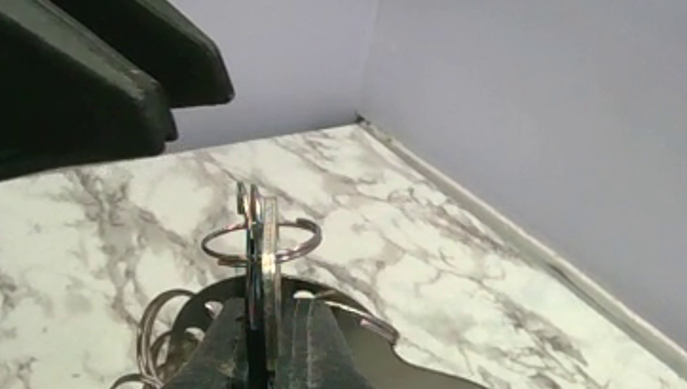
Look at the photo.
From where this photo was taken, how far away is pixel [399, 74]?
[A] 100.4 centimetres [B] 212.8 centimetres
Answer: [A]
How far off is pixel [613, 196] from whoever took this picture?
[A] 35.8 centimetres [B] 78.2 centimetres [C] 16.4 centimetres
Answer: [B]
Is pixel [593, 164] nearer than 40 centimetres to the camera or not?
[A] Yes [B] No
Answer: [B]
How far back from the lens is pixel [211, 359]?
[A] 11.0 centimetres [B] 6.7 centimetres
Answer: [A]
Pixel [680, 380] or pixel [348, 205]: which one is farther away from the camera?
[A] pixel [680, 380] [B] pixel [348, 205]
Answer: [B]
For this image, determine the depth of pixel [575, 124].
[A] 47.0 centimetres [B] 136.6 centimetres [C] 80.2 centimetres [D] 232.9 centimetres
Answer: [C]
What's the length of the vector from pixel [211, 359] to pixel [593, 164]?
[A] 73.4 centimetres [B] 106.0 centimetres
Answer: [A]
